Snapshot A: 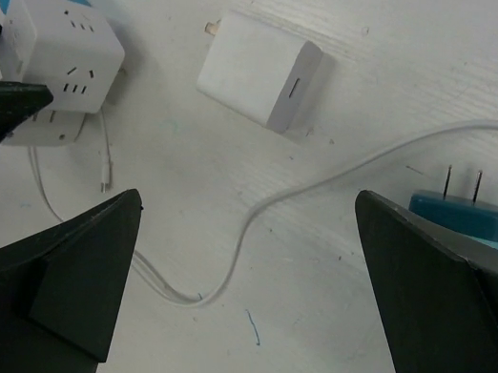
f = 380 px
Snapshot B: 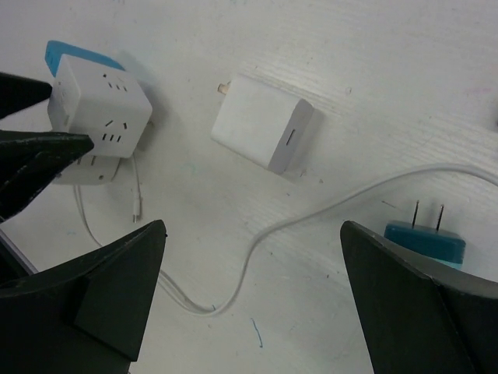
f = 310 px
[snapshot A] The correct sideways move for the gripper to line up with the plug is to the right.
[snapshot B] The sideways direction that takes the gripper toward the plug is right.
